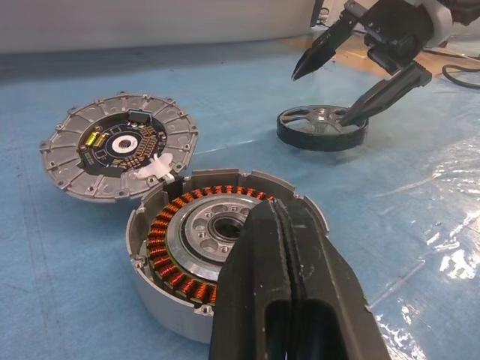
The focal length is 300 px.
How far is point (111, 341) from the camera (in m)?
0.125
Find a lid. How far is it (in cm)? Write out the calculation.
Position in the image: (122, 145)
Opposite edges: (47, 171), (194, 122)
Apparent span = √((194 - 47)² + (171 - 122)²) = 155 px
Physical span ≈ 9.4 cm
Distance = focal length × physical span / apparent span = 300 × 9.4 / 155 = 18.2 cm
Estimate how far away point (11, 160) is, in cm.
23.8
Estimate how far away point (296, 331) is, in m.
0.061
